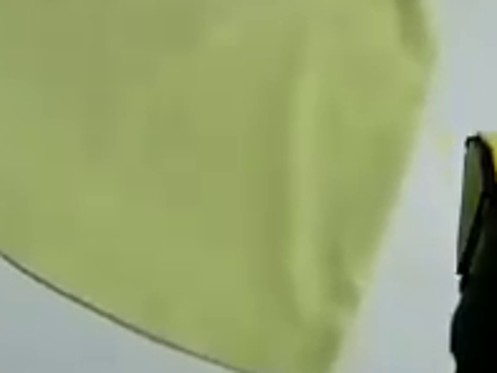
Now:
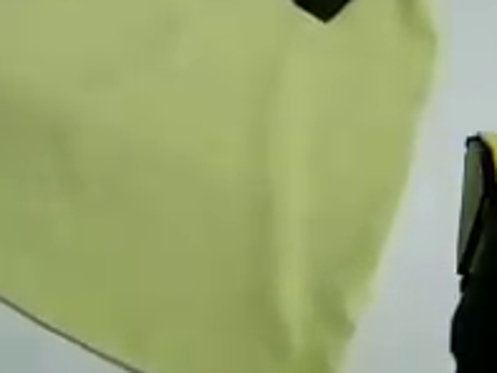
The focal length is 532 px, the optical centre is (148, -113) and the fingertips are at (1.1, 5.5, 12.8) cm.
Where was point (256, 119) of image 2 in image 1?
[267, 113]
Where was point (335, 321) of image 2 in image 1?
[343, 296]
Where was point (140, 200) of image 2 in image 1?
[158, 183]
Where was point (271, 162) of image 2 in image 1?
[280, 153]
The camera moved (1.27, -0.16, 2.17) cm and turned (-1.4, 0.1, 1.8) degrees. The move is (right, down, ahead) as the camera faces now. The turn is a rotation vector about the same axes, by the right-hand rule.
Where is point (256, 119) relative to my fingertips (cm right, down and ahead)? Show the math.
Match in image 1: (267, 113)
Lens distortion: large, but it has little effect on this depth
With the camera's turn undone = (267, 113) rotated by (1.4, -0.1, -1.8) degrees = (272, 94)
Shift in y = 94 - 119 = -25 px
Pixels from centre = 94 - (-113) = 207 px
Depth = (focal length * move down - pixels from centre * move ahead) / shift = (532 * (-0.16) - 207 * 2.17) / (-25) = (-85.12 - 449.19) / (-25) = -534.31 / (-25) = 21.4 cm
Right of the camera: about 4.7 cm
Down from the camera: about 10.2 cm
Offset = (right, down, depth) - fingertips = (4.7, 10.2, 21.4) - (1.1, 5.5, 12.8) = (3.6, 4.7, 8.6) cm
If I closed now, would that point be between the fingertips? no
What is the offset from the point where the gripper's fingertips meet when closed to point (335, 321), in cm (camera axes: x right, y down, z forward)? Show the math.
Match in image 1: (343, 296)
Lens distortion: too large to triangulate
Depth by eye: about 13.9 cm
Right of the camera: about 7.0 cm
Down from the camera: about 16.2 cm
Offset = (right, down, depth) - fingertips = (7.0, 16.2, 13.9) - (1.1, 5.5, 12.8) = (5.9, 10.7, 1.1) cm
If I closed now, would that point be between the fingertips? no
